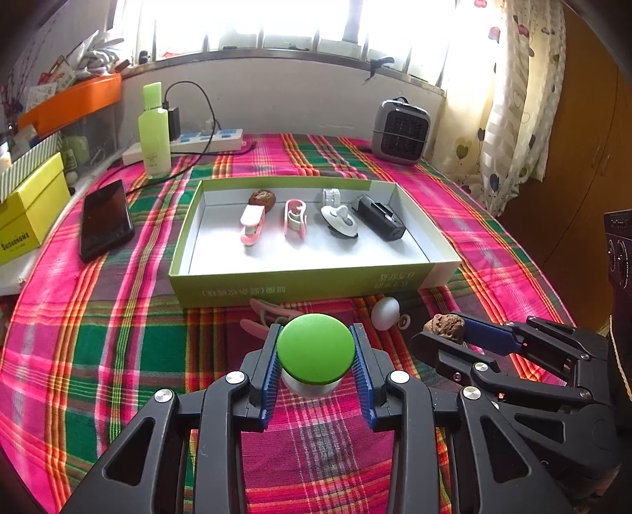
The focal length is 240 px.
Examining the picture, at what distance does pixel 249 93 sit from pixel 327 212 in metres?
0.48

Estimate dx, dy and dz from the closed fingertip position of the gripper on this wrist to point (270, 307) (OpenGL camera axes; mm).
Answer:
(-30, 9, -29)

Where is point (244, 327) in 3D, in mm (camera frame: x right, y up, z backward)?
(-48, -40, -156)

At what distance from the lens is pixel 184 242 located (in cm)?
17.8

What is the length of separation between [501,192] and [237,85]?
3.130 ft

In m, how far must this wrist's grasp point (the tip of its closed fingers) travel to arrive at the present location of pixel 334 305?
0.06

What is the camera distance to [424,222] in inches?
9.63

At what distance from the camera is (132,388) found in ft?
0.37

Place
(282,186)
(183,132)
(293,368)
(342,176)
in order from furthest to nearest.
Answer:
(183,132) → (342,176) → (282,186) → (293,368)

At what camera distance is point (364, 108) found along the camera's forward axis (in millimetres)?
568

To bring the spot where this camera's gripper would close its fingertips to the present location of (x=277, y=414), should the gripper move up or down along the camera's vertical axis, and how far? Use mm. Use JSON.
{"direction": "down", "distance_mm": 52}

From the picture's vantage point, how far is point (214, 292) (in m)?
0.16

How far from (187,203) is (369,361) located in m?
0.27

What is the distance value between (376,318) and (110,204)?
33.8cm

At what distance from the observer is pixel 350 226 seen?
0.769 ft

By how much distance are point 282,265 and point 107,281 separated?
173 millimetres

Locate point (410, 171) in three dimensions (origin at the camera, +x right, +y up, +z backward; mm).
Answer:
(195, 198, -443)

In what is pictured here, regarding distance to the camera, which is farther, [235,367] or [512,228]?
[512,228]

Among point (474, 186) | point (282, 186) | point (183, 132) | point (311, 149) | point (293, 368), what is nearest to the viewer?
point (293, 368)

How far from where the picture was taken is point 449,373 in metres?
0.10

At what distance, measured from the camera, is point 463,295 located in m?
0.21

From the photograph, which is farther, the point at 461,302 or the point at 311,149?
the point at 311,149

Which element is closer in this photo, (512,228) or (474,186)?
(474,186)

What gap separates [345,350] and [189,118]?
65.1 cm

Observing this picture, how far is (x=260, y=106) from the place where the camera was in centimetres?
50.8

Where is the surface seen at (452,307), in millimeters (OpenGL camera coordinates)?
(130, -37, -202)

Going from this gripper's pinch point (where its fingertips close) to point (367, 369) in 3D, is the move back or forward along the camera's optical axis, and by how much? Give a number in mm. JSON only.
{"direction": "back", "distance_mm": 48}
